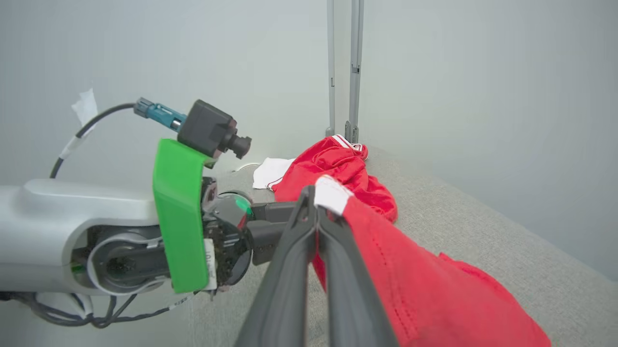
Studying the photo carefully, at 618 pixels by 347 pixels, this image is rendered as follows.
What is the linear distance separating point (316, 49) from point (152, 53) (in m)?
0.495

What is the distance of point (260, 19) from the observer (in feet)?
2.291

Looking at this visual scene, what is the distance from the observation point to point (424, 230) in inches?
12.34

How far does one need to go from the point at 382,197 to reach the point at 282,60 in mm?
620

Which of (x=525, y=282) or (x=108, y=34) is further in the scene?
(x=108, y=34)

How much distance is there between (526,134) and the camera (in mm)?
486

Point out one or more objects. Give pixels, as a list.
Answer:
- cloth (410, 289)

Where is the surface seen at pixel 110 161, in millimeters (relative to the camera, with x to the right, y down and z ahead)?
(-578, -30, 676)

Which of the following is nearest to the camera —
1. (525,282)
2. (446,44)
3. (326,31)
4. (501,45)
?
(525,282)

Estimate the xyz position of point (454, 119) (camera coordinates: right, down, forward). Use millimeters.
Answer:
(386, -139, 622)

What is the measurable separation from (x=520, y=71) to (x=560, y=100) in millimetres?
94

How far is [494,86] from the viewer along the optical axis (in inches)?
20.37

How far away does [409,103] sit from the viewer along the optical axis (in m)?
0.737

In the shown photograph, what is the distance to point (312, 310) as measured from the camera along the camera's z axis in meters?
0.235

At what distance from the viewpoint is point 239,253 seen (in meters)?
0.144

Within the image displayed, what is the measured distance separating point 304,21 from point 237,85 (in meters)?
0.302

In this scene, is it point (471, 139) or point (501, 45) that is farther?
point (471, 139)

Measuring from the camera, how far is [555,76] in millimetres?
420
